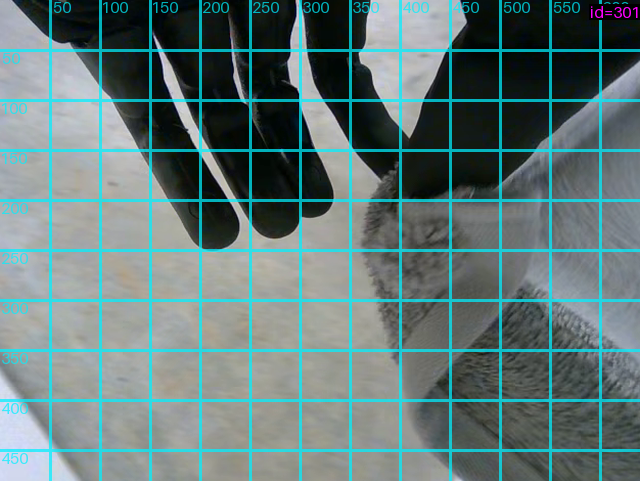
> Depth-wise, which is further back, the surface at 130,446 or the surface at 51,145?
the surface at 51,145
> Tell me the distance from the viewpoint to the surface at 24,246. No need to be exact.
65 cm
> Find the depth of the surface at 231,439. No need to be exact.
61 cm
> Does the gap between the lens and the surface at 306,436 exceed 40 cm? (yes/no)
yes
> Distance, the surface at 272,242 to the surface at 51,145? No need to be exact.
42 cm
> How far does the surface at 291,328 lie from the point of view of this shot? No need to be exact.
66 cm
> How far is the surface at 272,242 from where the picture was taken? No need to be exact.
70 cm
